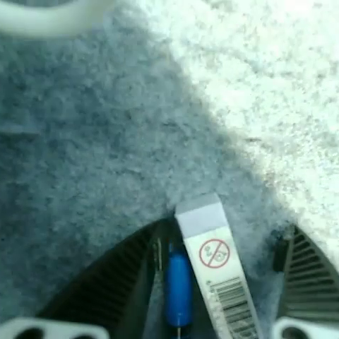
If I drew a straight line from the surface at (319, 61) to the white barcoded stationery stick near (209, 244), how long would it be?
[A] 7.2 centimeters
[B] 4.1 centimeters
[A]

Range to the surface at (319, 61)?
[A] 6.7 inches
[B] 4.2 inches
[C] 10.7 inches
[B]

